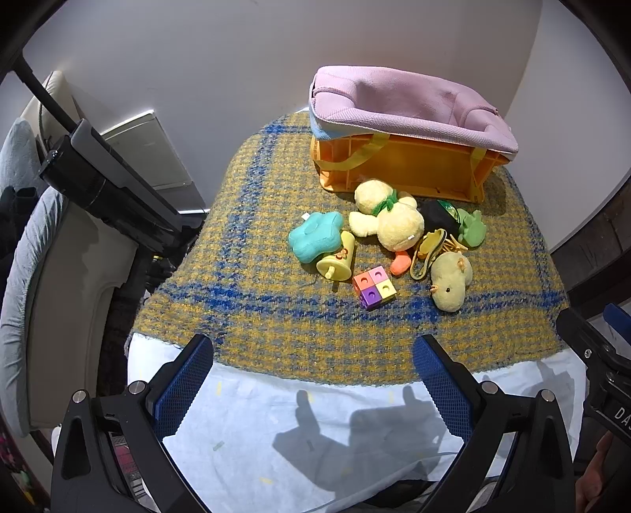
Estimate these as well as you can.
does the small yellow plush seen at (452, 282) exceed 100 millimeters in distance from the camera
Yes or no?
yes
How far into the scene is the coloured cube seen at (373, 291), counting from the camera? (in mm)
270 millimeters
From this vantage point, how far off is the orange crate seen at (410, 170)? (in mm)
296 millimeters
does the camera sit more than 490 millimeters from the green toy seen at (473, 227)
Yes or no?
no
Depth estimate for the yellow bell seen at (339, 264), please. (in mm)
272 millimeters
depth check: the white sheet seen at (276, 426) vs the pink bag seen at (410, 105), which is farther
the pink bag
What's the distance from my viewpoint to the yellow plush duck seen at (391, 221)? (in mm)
270 millimeters
